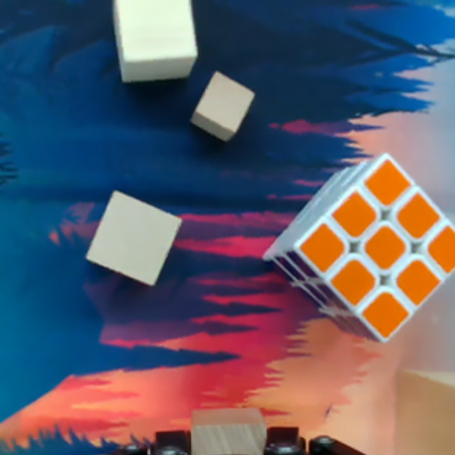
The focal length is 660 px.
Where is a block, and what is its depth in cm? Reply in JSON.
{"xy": [136, 231], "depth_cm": 27.0}
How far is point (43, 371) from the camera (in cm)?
29.1
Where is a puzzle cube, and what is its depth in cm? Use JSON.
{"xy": [369, 248], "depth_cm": 26.2}
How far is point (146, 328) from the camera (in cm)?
30.0
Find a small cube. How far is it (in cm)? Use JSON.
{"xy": [228, 96], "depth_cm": 28.8}
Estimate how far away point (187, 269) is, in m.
0.304
